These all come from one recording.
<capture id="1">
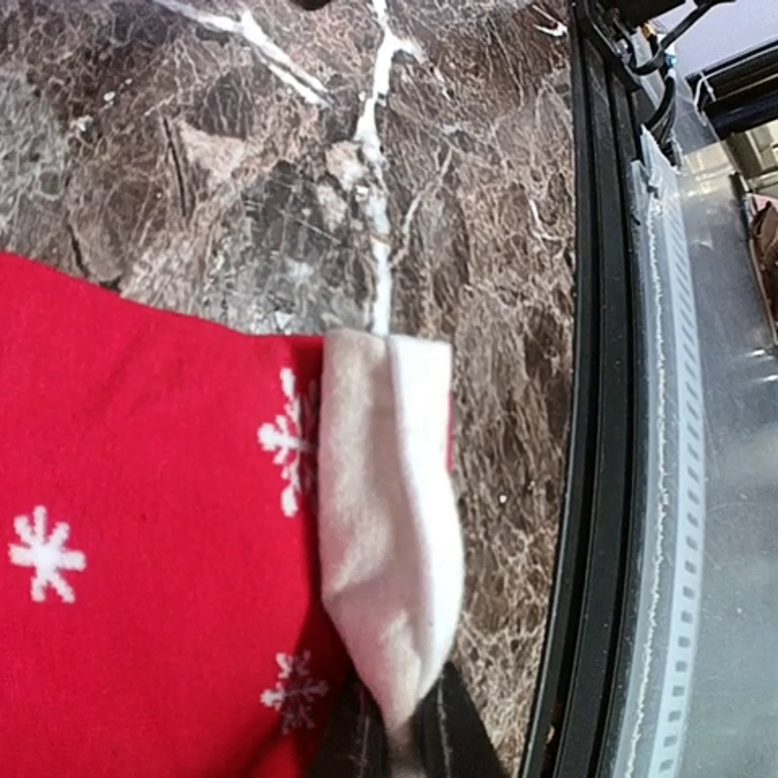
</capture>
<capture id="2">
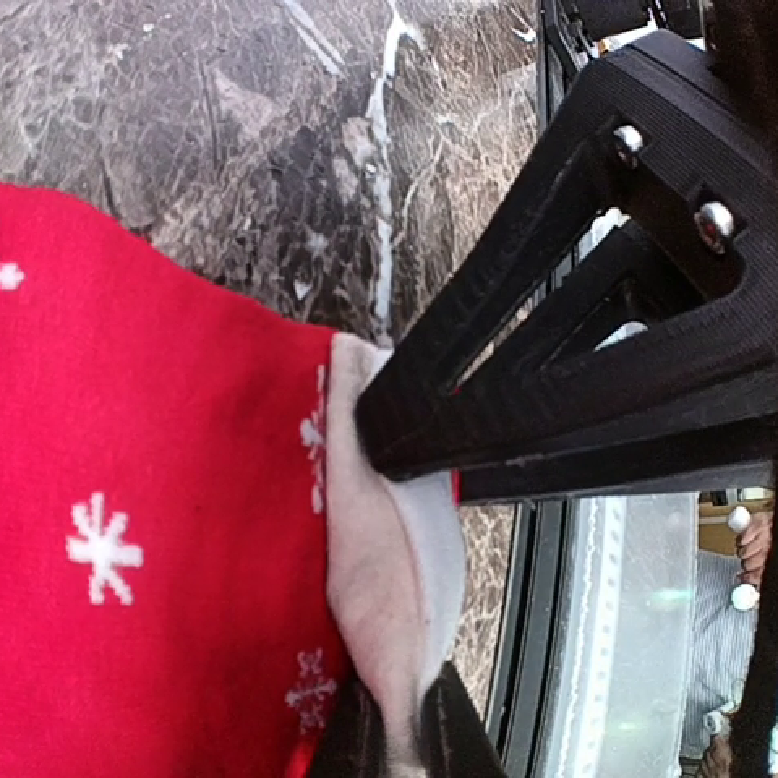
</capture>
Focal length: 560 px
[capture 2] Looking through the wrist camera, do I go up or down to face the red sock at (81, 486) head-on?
up
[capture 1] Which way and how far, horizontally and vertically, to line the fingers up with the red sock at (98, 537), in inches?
left: 1.6 and up: 1.6
